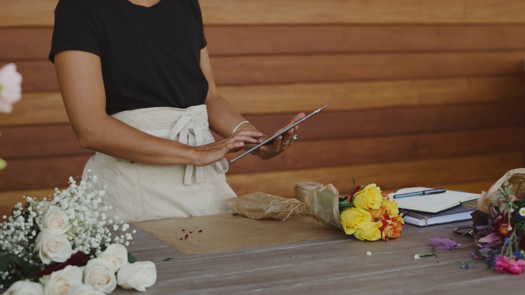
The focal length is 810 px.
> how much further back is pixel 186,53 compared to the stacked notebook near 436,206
approx. 0.35 m
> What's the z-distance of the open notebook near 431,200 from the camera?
approx. 1.78 m
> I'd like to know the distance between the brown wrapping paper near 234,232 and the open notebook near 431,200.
approx. 0.45 m
